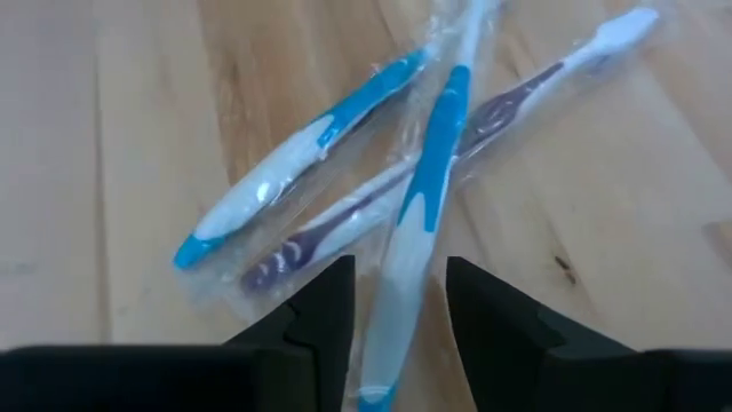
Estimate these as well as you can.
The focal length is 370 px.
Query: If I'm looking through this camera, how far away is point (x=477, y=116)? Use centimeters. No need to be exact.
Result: 14 centimeters
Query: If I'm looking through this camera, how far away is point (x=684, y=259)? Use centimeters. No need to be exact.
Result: 12 centimeters
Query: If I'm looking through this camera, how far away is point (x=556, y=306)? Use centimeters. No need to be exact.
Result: 12 centimeters
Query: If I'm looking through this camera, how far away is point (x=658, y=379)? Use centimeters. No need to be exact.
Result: 4 centimeters
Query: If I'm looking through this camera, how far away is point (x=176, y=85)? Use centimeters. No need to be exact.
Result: 15 centimeters
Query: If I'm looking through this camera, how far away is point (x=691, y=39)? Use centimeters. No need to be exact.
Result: 16 centimeters
